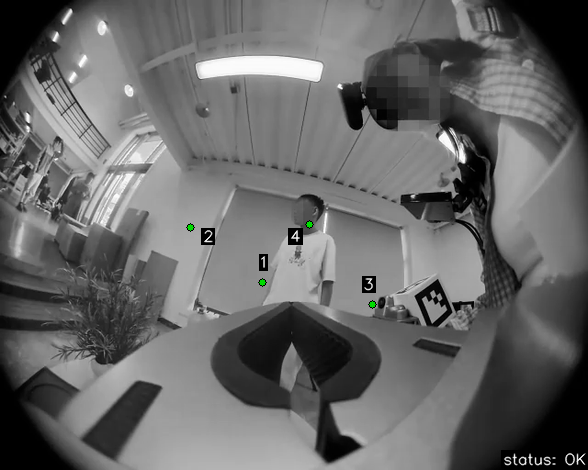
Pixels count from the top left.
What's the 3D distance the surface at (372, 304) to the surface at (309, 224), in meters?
2.04
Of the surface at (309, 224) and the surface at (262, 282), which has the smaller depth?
surface at (309, 224)
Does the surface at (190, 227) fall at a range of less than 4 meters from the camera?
Yes
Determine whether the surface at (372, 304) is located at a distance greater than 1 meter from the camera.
Yes
